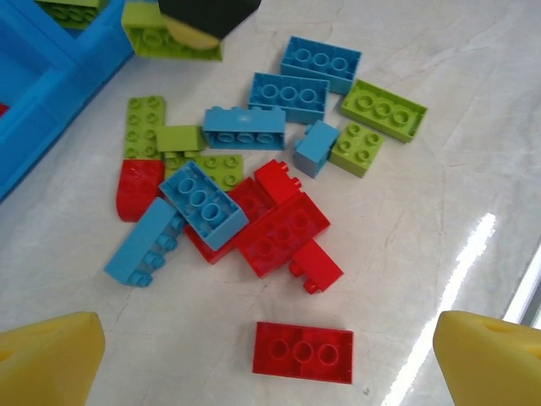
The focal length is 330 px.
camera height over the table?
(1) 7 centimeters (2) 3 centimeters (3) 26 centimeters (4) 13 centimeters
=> (3)
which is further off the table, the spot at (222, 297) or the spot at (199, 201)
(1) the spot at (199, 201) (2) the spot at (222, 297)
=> (1)
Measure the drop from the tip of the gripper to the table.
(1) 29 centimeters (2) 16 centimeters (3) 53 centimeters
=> (2)
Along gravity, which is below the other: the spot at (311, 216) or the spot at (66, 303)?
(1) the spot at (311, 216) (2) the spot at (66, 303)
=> (2)
